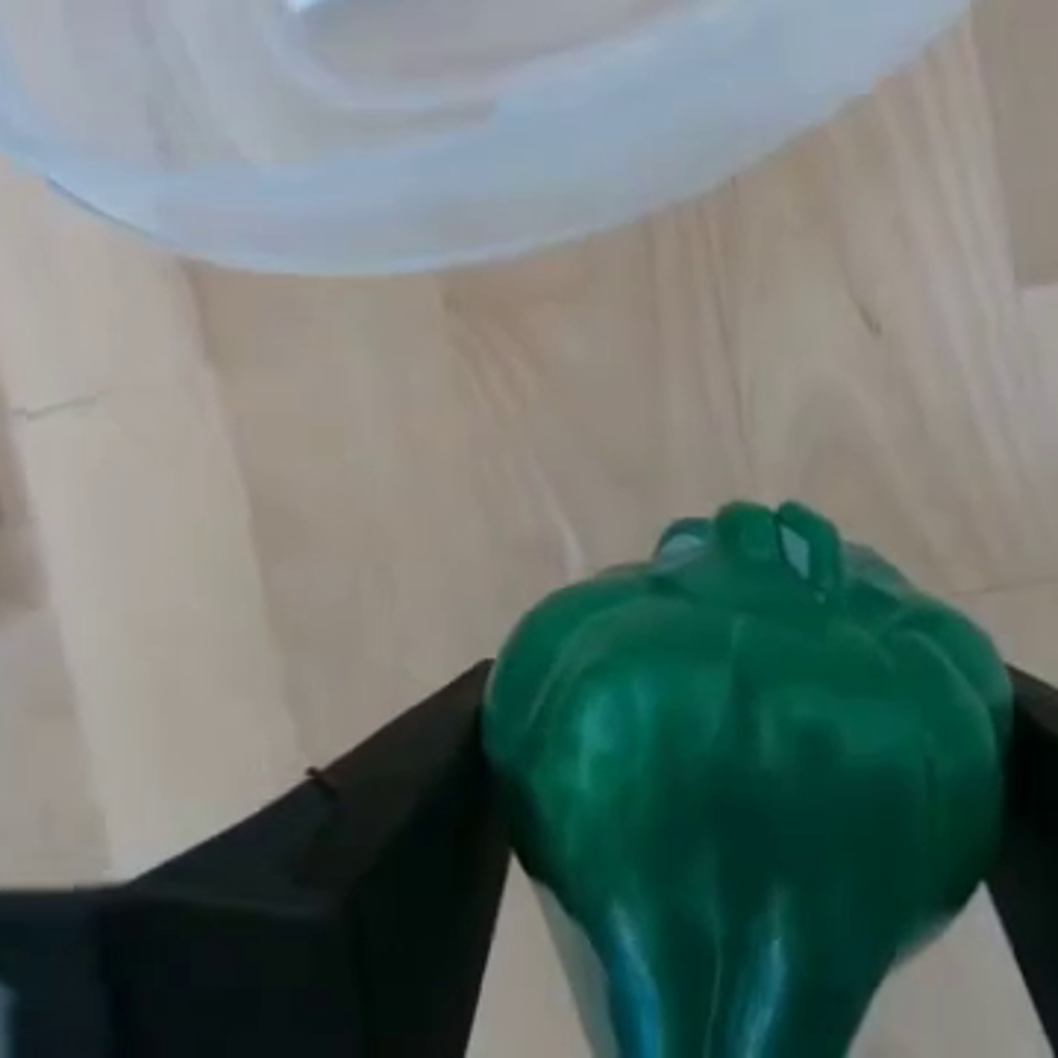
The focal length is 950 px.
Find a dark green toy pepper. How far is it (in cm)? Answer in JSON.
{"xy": [745, 721], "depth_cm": 7.3}
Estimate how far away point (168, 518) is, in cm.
18.1
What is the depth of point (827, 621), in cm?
8.0
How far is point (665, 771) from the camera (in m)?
0.072
